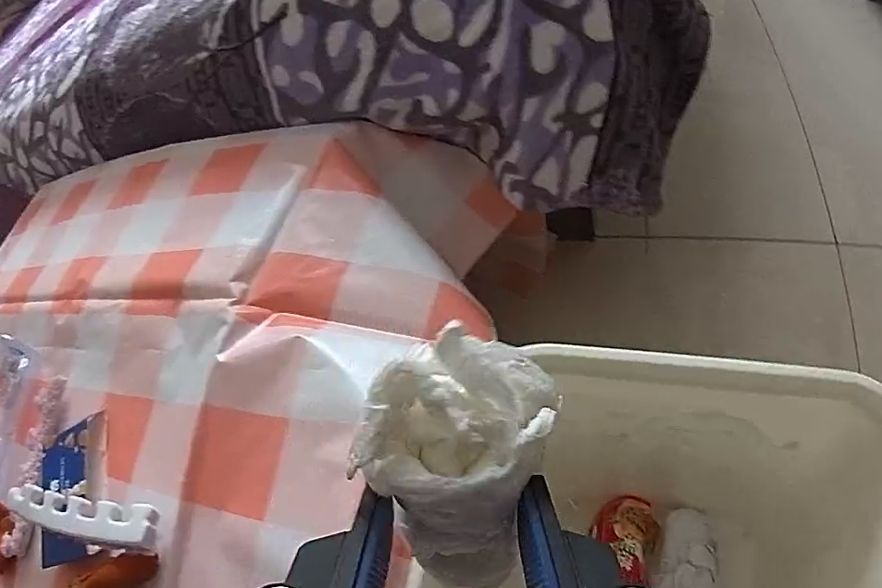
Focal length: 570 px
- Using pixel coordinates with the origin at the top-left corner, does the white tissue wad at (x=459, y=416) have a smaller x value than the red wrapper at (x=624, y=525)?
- Yes
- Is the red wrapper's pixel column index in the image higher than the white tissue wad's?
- Yes
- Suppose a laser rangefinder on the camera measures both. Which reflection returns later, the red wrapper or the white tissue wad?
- The red wrapper
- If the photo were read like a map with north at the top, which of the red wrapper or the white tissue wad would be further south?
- The red wrapper
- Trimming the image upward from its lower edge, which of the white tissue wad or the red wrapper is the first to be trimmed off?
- The red wrapper
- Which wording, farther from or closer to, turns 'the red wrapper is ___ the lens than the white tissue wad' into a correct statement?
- Farther from
